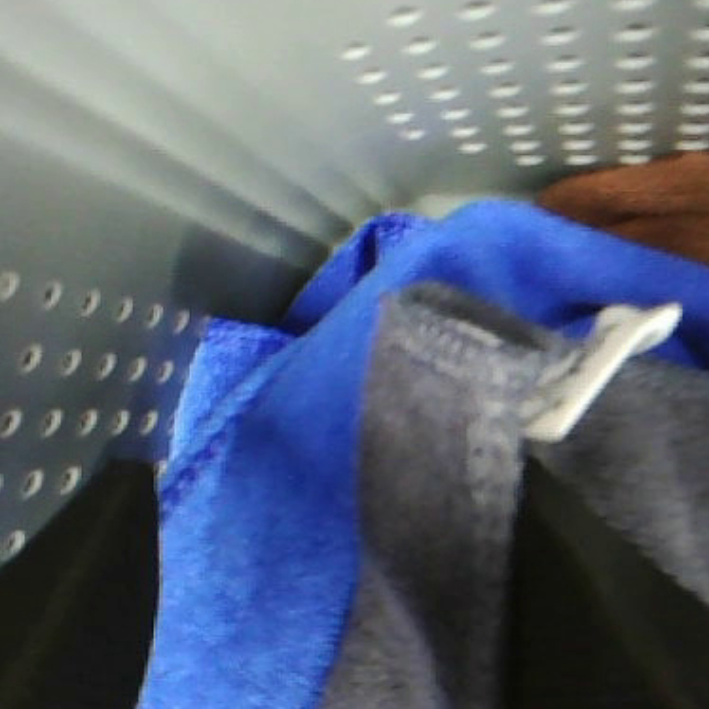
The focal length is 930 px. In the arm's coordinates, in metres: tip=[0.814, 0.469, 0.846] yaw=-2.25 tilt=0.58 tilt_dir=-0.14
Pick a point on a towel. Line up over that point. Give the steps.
Towel: at (452, 514)
Where the gripper would land: (347, 512)
Error right in the picture ≈ 0.017 m
Error up in the picture ≈ 0.001 m
Picture right, in the arm's axes = (cos(yaw), sin(yaw)) = (cos(-2.25), sin(-2.25)) = (-0.628, -0.778)
Picture up, in the arm's axes = (-sin(yaw), cos(yaw)) = (0.778, -0.628)
Move = error right × picture right + error up × picture up = 0.017 × (-0.628, -0.778) + 0.001 × (0.778, -0.628) = (-0.010, -0.014) m
Goal = tip + move = (0.814, 0.469) + (-0.010, -0.014) = (0.804, 0.455) m
Length of the move = √((-0.010)² + (-0.014)²) = 0.017 m
Lined up already (within 0.02 m)? 0.017 < 0.02, so yes
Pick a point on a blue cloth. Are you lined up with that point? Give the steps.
Blue cloth: at (253, 552)
Where the gripper would land: (347, 512)
Error right in the picture ≈ -0.016 m
Error up in the picture ≈ -0.008 m
Picture right, in the arm's axes = (cos(yaw), sin(yaw)) = (cos(-2.25), sin(-2.25)) = (-0.628, -0.778)
Picture up, in the arm's axes = (-sin(yaw), cos(yaw)) = (0.778, -0.628)
Move = error right × picture right + error up × picture up = -0.016 × (-0.628, -0.778) + (-0.008) × (0.778, -0.628) = (0.004, 0.017) m
Goal = tip + move = (0.814, 0.469) + (0.004, 0.017) = (0.818, 0.486) m
Length of the move = √(0.004² + 0.017²) = 0.017 m
Lined up (within 0.02 m)? 0.017 < 0.02, so yes
